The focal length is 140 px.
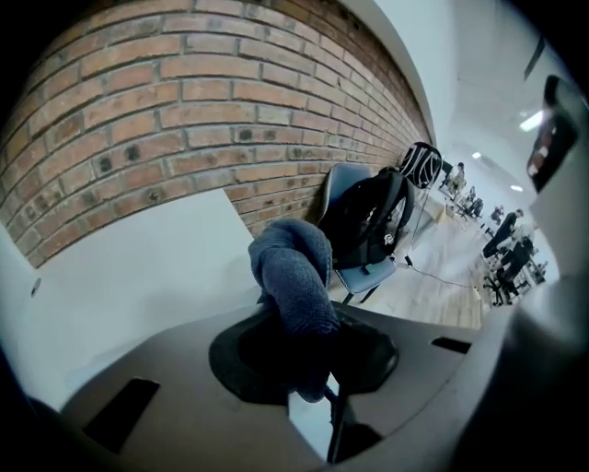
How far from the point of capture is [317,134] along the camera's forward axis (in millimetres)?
449

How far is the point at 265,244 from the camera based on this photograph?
103 mm

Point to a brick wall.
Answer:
(184, 100)

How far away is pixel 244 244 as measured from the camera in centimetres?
24.1

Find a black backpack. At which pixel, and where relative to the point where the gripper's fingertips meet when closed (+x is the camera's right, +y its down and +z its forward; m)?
[373, 222], offset (0.274, -0.100, 0.363)

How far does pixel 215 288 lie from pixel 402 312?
138.7 cm

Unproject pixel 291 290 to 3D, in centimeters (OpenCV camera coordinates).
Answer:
(-0.3, 3.2, 7.7)

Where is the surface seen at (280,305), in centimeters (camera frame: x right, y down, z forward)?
(-1.0, 4.2, 7.7)

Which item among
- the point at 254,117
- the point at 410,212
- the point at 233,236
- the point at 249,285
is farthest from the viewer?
the point at 410,212

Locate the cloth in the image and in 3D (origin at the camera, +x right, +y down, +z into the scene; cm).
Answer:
[292, 277], at (-0.3, 2.5, 8.1)

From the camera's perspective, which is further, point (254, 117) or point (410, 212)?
point (410, 212)

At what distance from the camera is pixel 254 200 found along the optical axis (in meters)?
0.477

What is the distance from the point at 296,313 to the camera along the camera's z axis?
71mm

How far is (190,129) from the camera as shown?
230 mm

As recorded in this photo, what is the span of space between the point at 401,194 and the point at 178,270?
0.759 metres

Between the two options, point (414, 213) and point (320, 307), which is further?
point (414, 213)

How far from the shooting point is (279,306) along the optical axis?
0.078 meters

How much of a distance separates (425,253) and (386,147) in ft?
5.170

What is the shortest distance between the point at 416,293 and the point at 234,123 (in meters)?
1.776

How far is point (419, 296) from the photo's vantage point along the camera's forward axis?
1.039m
